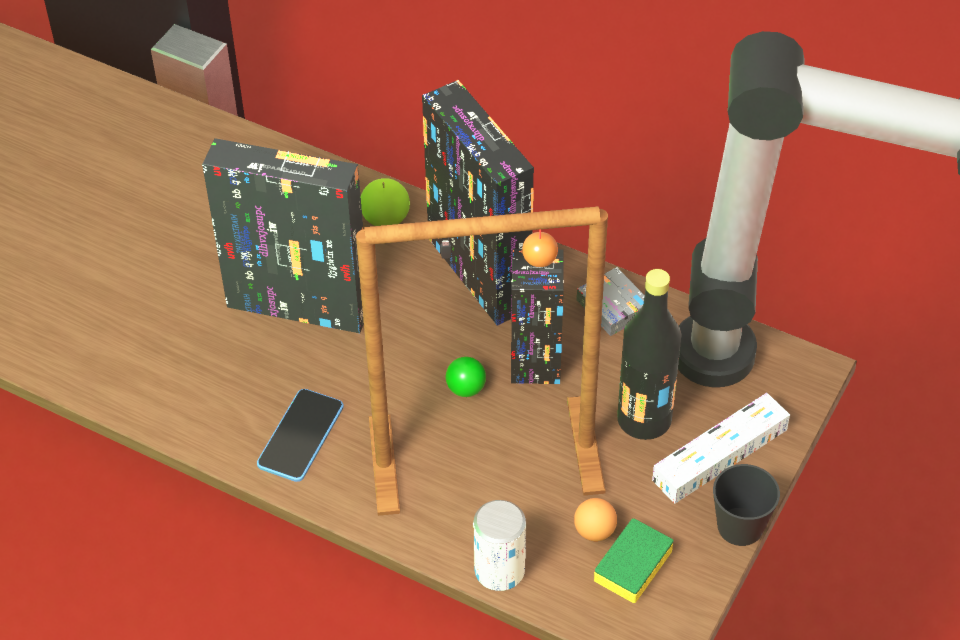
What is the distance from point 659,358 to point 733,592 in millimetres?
319

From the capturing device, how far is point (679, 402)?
2.733 m

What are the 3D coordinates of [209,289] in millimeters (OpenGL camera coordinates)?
(-398, 45, -2871)

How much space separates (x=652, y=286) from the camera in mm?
2476

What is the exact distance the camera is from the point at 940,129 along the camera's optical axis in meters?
2.346

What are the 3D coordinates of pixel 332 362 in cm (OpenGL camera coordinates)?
(-21.0, -6.1, -278.3)

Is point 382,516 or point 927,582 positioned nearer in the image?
point 382,516

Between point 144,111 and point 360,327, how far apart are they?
57.8 centimetres

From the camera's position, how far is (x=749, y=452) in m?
2.670

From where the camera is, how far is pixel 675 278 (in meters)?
4.045

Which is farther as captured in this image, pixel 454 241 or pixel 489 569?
pixel 454 241

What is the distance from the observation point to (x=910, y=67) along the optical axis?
174.44 inches

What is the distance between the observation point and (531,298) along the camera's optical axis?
2609mm

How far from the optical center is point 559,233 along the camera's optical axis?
4.126m

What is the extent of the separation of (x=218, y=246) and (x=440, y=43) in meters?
1.853

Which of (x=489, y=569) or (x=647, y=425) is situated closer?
(x=489, y=569)

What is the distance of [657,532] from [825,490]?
122.3cm
